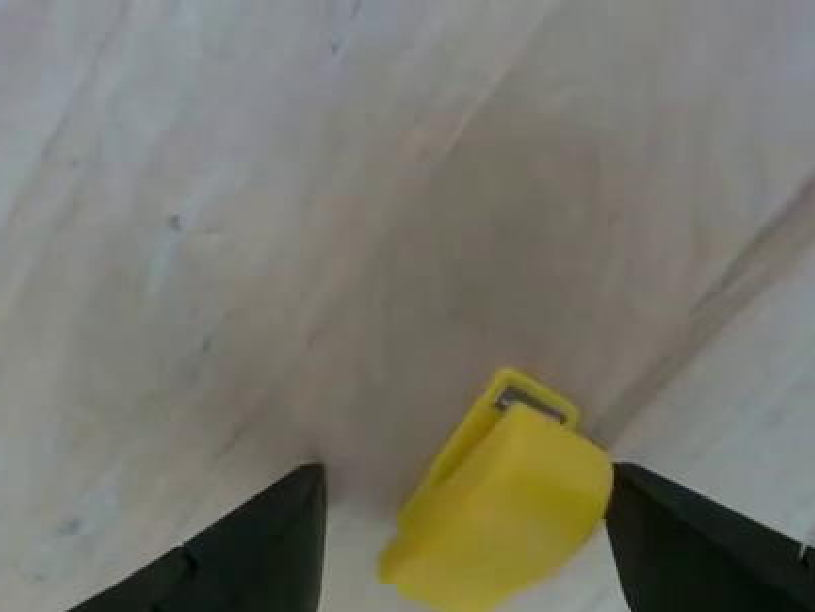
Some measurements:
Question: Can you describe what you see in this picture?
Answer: My two black gripper fingers are on either side of a yellow object that looks like a small stapler, above a pale, wood-like surface with darker streaks.

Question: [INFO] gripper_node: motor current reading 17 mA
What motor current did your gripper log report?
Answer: 17 mA

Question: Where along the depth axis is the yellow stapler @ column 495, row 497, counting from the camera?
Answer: ~3.8in

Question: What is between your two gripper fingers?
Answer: A yellow object that looks like a small stapler is between my gripper fingers.

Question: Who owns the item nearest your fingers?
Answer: I can't tell who owns it from a photo.

